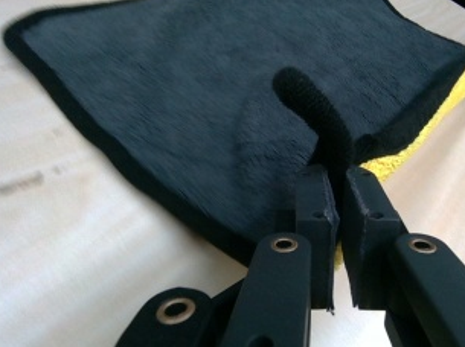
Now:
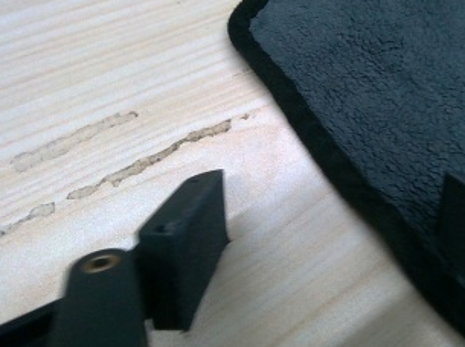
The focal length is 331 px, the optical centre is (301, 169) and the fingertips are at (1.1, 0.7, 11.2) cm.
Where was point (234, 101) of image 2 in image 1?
[43, 155]
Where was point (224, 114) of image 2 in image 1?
[35, 169]
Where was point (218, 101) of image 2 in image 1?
[29, 158]
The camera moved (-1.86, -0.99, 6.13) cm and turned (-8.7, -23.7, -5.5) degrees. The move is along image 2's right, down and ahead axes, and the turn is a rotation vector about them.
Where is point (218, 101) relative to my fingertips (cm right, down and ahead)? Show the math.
Same point in image 1: (29, 158)
Lens distortion: small
Without the rotation = (29, 158) rotated by (8.7, 23.7, 5.5) degrees = (209, 98)
Disparity in x = 209 − 218 = -9 px, too small to triangulate
Estimated depth ≈ 13.2 cm
Right of the camera = (x − centre x) × depth ÷ focal length = (218 − 301) × 13.2 ÷ 331 = -3.3 cm
Down from the camera = (y − centre y) × depth ÷ focal length = (101 − 169) × 13.2 ÷ 331 = -2.7 cm
Offset = (right, down, depth) − fingertips = (-3.3, -2.7, 13.2) − (1.1, 0.7, 11.2) = (-4.4, -3.4, 2.0) cm
Would the fingertips close on that exact spot? no
